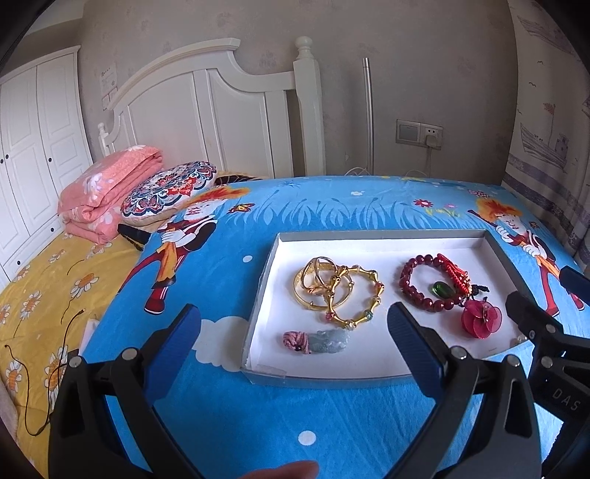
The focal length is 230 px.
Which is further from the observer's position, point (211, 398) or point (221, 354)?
point (221, 354)

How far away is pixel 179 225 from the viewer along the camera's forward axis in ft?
1.191

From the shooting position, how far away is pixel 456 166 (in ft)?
2.129

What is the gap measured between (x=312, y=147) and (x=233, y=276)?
0.622 m

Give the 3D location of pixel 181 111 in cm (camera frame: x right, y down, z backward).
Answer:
(-50.9, -59.3, -81.2)

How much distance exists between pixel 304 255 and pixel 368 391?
167mm

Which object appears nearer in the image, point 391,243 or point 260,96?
point 391,243

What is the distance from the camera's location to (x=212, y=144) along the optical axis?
87.5cm

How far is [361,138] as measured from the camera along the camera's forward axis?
0.728 m

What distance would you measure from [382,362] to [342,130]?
77.0 cm

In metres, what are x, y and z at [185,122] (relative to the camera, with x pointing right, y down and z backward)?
(-0.492, -0.544, -0.842)

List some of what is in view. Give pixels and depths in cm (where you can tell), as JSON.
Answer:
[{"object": "patterned cushion", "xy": [168, 192], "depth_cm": 58.4}, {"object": "gold bamboo-link bracelet", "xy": [360, 300]}, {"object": "shallow grey-walled tray", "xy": [263, 295], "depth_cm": 20.3}, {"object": "pale jade pendant", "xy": [326, 341], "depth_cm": 17.0}, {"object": "blue cartoon-print cover", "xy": [229, 265], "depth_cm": 27.8}, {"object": "white headboard", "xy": [207, 111], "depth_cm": 78.3}]

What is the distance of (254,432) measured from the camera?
12.3 cm

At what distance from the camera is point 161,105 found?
0.813 metres

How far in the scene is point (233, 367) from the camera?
0.557 ft

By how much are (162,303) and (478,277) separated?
0.384 m

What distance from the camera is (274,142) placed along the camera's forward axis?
79.3 centimetres

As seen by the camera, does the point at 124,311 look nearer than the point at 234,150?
Yes
